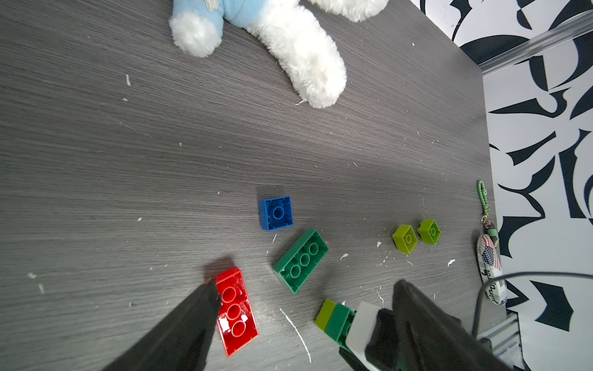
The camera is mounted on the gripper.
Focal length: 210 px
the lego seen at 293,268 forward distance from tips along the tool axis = 10.6 cm
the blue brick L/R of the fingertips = left
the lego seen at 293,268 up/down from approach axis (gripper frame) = down: 10.4 cm
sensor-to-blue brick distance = 22.6 cm
